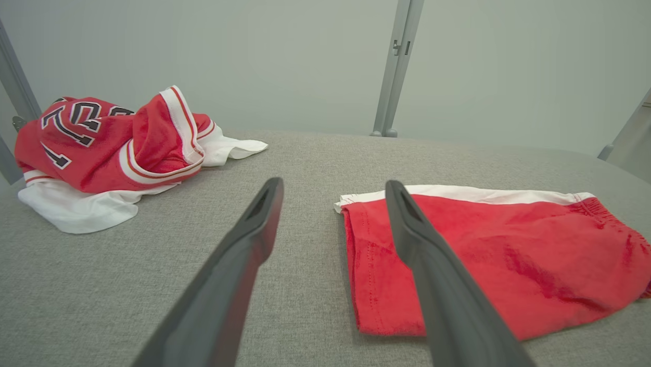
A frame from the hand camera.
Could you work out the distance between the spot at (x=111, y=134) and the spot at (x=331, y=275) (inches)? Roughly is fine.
10 inches
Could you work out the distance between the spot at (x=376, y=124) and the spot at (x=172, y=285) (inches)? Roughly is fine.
27 inches
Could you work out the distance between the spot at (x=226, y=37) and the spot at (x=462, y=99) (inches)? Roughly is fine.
27 inches
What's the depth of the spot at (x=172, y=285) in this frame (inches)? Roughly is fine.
8 inches
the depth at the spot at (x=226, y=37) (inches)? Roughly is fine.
23 inches
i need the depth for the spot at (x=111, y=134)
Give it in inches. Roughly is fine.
10 inches
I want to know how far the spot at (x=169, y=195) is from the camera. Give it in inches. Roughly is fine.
11 inches
